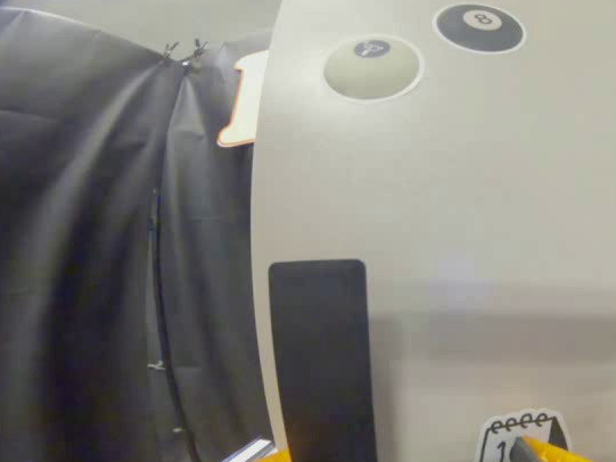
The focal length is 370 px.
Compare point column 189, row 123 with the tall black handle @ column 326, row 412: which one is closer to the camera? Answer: The tall black handle @ column 326, row 412
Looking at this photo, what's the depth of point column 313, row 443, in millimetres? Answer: 113 millimetres
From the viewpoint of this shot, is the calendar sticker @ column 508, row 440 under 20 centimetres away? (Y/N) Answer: Y
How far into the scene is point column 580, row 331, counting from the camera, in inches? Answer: 4.6 inches
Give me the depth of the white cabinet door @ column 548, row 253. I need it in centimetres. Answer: 12.8 centimetres
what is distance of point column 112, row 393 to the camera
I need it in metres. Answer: 0.728 metres
